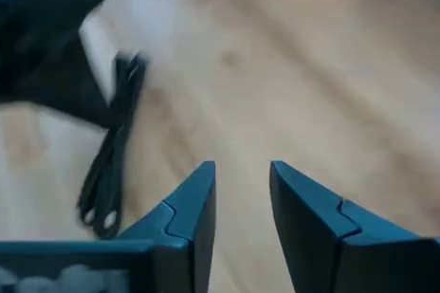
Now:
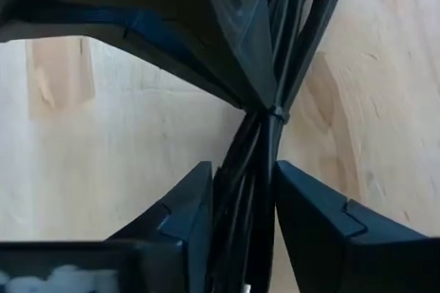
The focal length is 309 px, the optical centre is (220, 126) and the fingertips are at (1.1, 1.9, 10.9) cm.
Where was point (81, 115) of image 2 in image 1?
[41, 160]
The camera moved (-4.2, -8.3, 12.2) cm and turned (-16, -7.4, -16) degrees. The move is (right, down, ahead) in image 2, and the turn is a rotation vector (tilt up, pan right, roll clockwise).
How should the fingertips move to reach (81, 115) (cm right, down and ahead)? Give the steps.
Same point in image 1: (41, 160)
Lens distortion: small
Corrected for the turn = (41, 160) rotated by (16, 7.4, 16) degrees = (96, 31)
Shift in y = 31 - 115 = -84 px
Pixels from centre = 31 - 126 = -95 px
Depth = (focal length × move down - pixels from centre × move ahead) / shift = (309 × (-8.3) - (-95) × 12.2) / (-84) = (-2564.7 - (-1159)) / (-84) = -1405.7 / (-84) = 16.7 cm
Right of the camera = (x - centre x) × depth / focal length = (81 - 220) × 16.7 / 309 = -7.5 cm
Down from the camera = (y - centre y) × depth / focal length = (115 - 126) × 16.7 / 309 = -0.6 cm
Offset = (right, down, depth) - fingertips = (-7.5, -0.6, 16.7) - (1.1, 1.9, 10.9) = (-8.6, -2.5, 5.8) cm
Would the fingertips close on that exact spot? no
